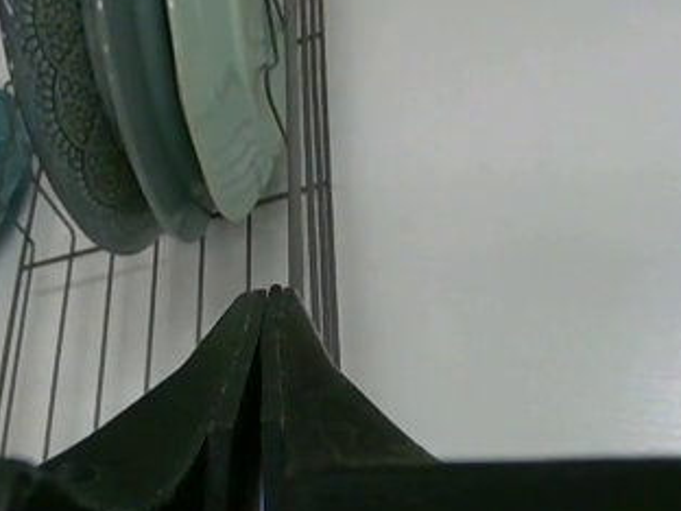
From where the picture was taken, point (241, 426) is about 8.8 centimetres away.
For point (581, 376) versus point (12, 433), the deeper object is point (12, 433).
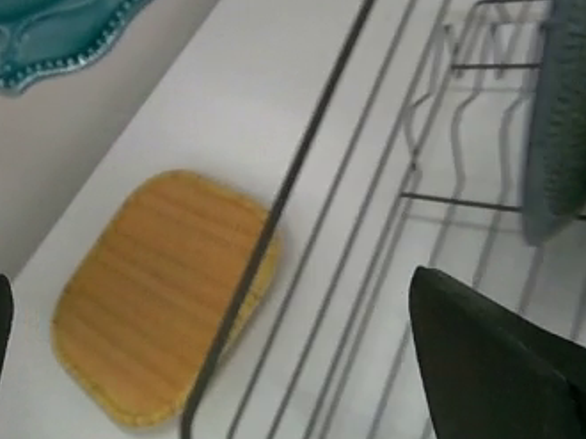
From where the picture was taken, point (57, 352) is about 58.6 centimetres away.
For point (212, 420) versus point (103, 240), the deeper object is point (103, 240).
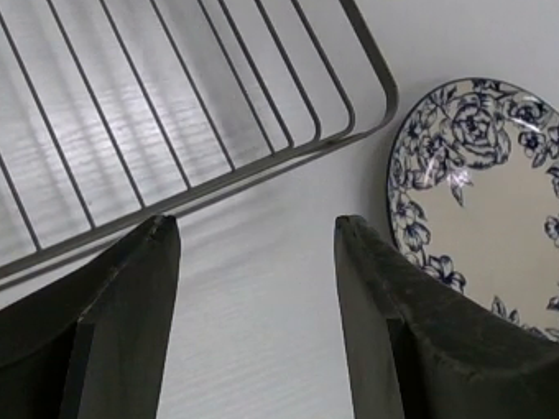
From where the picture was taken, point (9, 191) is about 35.6 centimetres away.
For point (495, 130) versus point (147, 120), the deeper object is point (495, 130).
